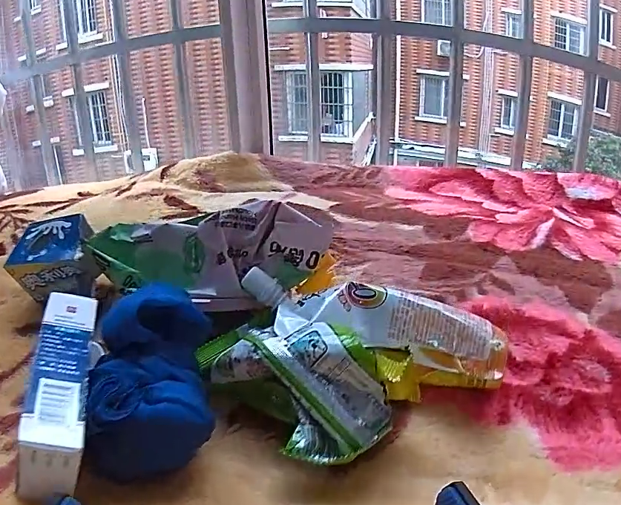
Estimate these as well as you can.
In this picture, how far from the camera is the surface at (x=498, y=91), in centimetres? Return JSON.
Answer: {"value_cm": 64.2}
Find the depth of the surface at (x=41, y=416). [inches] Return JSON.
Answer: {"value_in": 6.5}
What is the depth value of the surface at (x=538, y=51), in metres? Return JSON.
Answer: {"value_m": 0.597}
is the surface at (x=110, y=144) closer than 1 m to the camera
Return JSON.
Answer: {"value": true}
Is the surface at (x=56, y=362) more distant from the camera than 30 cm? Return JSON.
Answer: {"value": false}
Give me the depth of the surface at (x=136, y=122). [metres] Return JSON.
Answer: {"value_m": 0.768}
